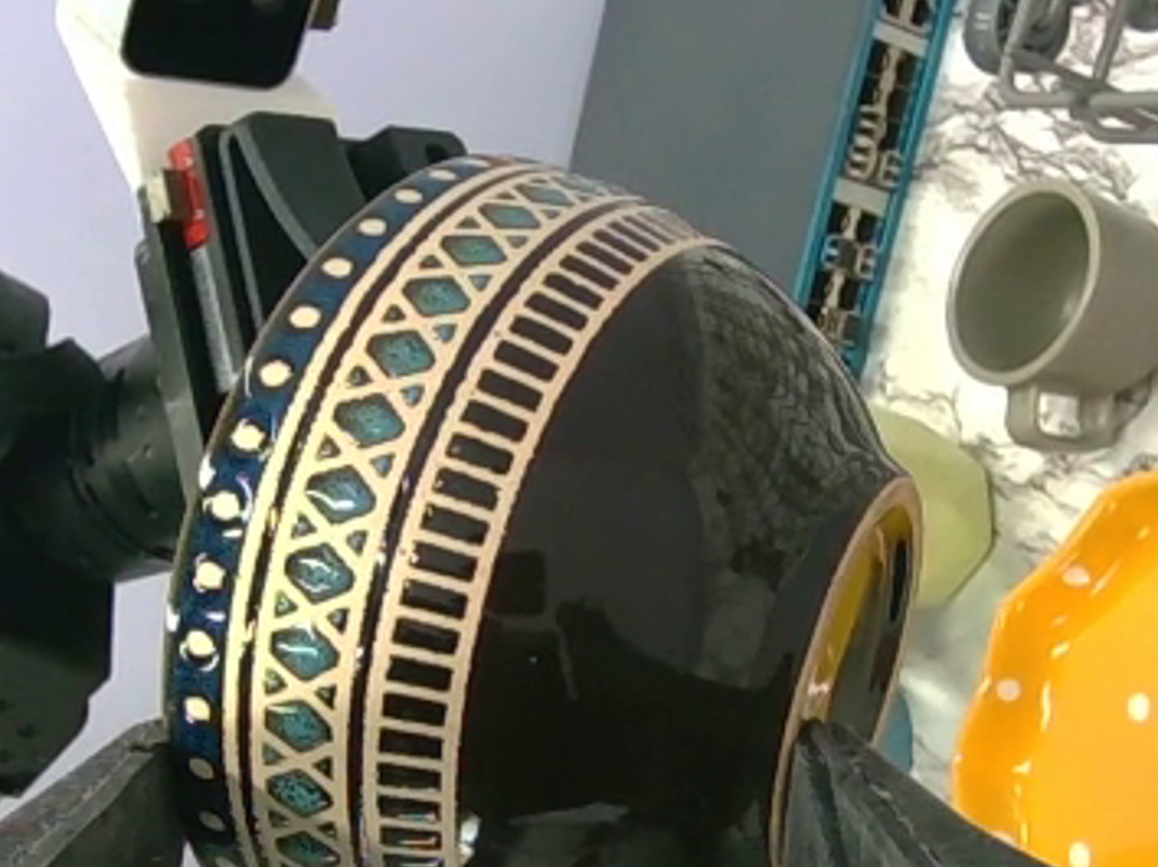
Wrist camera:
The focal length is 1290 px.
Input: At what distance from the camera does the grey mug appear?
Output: The grey mug sits about 395 millimetres away.
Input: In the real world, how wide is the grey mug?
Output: Probably around 75 millimetres.
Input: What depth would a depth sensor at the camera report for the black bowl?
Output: About 125 millimetres.
